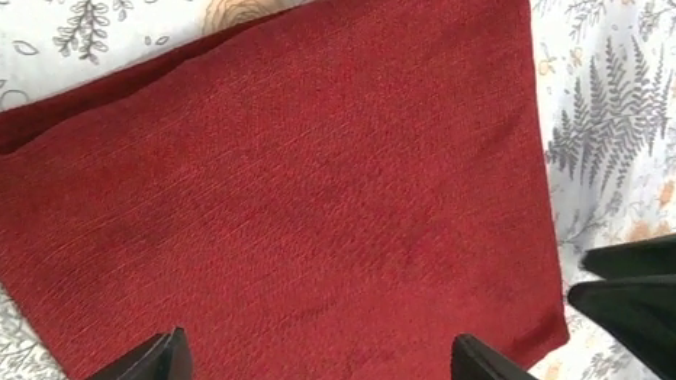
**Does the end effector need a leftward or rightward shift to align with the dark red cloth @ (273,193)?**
left

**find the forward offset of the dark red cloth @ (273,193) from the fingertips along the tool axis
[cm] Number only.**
8.9

